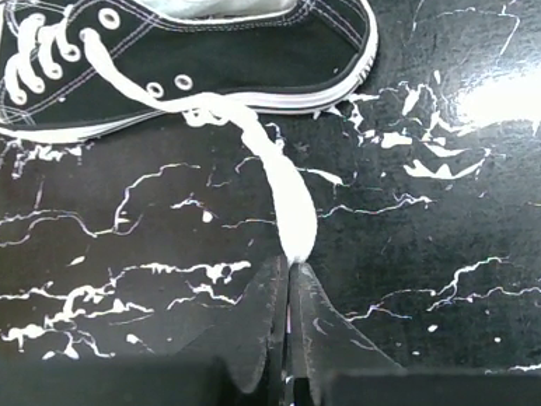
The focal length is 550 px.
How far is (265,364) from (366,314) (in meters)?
0.205

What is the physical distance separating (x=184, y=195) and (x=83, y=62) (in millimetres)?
87

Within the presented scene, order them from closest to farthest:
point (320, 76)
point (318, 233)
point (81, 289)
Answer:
point (320, 76), point (318, 233), point (81, 289)

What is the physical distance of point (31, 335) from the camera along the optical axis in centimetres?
36.0

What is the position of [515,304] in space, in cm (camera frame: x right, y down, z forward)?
(11.3, 4.7, 24.6)

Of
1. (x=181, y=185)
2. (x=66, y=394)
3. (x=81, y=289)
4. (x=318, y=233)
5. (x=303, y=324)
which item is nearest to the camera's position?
(x=66, y=394)

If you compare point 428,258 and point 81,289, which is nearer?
point 428,258

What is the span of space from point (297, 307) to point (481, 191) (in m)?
0.173

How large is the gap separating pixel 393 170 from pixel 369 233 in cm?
3.3

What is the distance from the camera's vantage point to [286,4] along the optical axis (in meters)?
0.205

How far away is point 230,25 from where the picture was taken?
0.232m

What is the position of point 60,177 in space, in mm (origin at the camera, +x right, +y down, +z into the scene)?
(-129, -16, 344)

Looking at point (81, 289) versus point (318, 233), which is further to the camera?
point (81, 289)

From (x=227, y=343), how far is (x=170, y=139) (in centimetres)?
23.9

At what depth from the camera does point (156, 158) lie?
317mm

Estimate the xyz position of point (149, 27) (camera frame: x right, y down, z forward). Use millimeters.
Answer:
(-53, -78, 244)

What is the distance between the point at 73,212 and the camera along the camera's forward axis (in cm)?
34.2

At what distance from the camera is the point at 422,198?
260 millimetres

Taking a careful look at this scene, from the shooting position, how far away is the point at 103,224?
0.334 metres

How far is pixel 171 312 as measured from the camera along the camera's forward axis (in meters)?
0.318

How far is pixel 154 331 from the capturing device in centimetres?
32.3

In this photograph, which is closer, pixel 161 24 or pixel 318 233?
pixel 161 24

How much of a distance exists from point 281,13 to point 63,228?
0.211 meters
